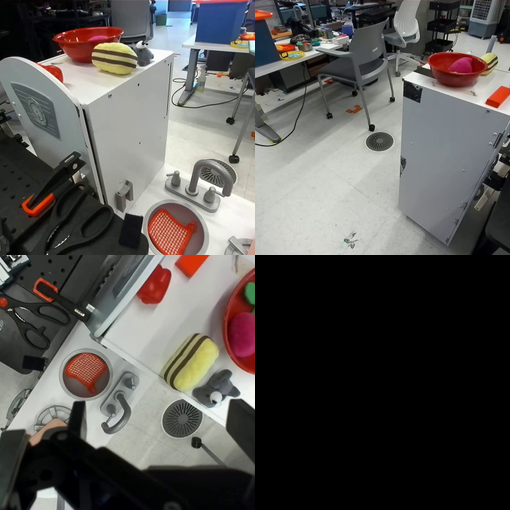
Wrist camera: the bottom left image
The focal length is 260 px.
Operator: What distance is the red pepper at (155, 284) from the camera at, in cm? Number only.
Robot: 34.2
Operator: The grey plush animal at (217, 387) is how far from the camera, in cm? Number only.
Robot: 40.7
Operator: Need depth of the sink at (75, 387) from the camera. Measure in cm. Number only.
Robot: 80.5
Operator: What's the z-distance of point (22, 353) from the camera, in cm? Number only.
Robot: 47.9
